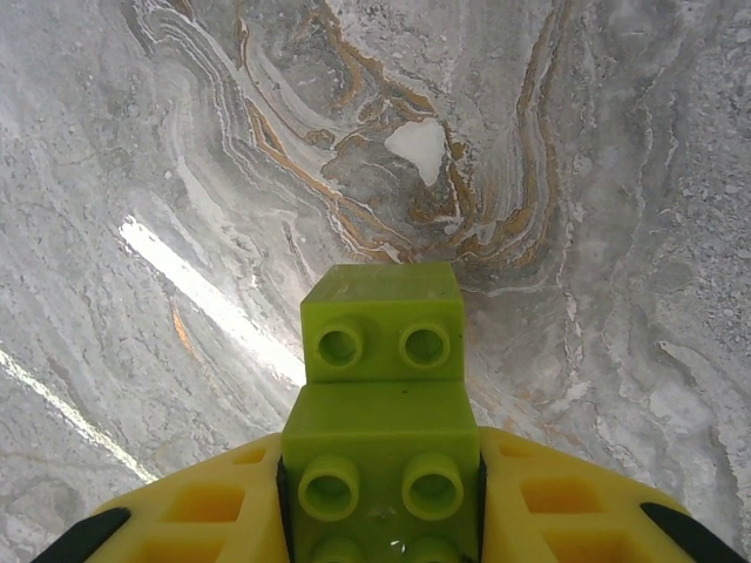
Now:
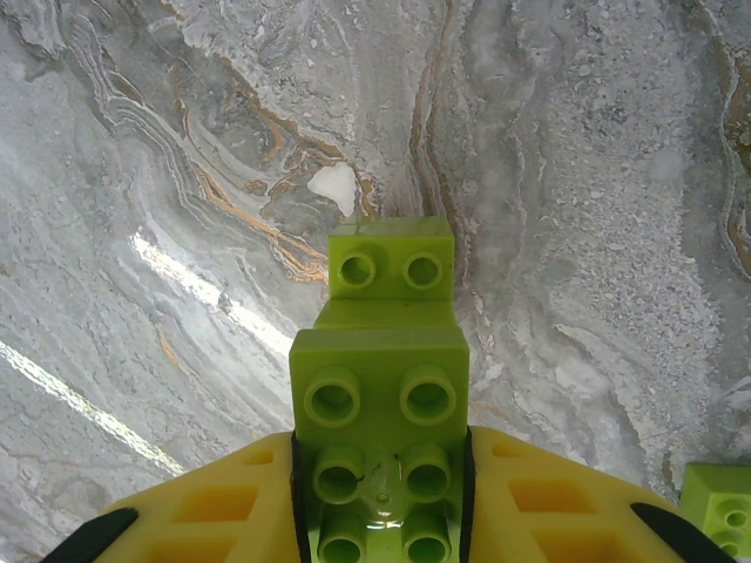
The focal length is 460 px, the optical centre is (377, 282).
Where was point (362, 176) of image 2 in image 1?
[453, 138]
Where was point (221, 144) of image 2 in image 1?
[284, 81]
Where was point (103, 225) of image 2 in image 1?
[122, 167]
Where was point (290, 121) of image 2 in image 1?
[375, 61]
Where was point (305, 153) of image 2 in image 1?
[388, 102]
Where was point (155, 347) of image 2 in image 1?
[166, 325]
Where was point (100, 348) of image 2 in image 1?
[96, 320]
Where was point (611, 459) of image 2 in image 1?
[701, 507]
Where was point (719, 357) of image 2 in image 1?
out of view
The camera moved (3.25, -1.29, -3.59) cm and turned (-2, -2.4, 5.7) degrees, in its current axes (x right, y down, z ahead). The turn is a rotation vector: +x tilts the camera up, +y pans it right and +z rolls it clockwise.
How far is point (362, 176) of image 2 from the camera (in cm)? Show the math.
In image 1: (453, 138)
Lens distortion: small
Without the rotation = (453, 138) rotated by (2, 2.4, -5.7) degrees = (458, 111)
Disparity in x = 458 - 362 = 96 px
Pixels from centre = 458 - 377 = 81 px
Depth = (focal length · move right - pixels from centre · move ahead) / disparity = (460 · 3.25 - 81 · (-3.59)) / 96 = (1495 - (-290.79)) / 96 = 1785.79 / 96 = 18.6 cm
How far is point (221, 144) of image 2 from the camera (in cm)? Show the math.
In image 1: (284, 81)
Lens distortion: small
Without the rotation = (284, 81) rotated by (2, 2.4, -5.7) degrees = (282, 73)
Disparity in y = 73 - 144 = -71 px
Pixels from centre = 73 - 282 = -209 px
Depth = (focal length · move down - pixels from centre · move ahead) / disparity = (460 · (-1.29) - (-209) · (-3.59)) / (-71) = (-593.4 - 750.31) / (-71) = -1343.71 / (-71) = 18.9 cm
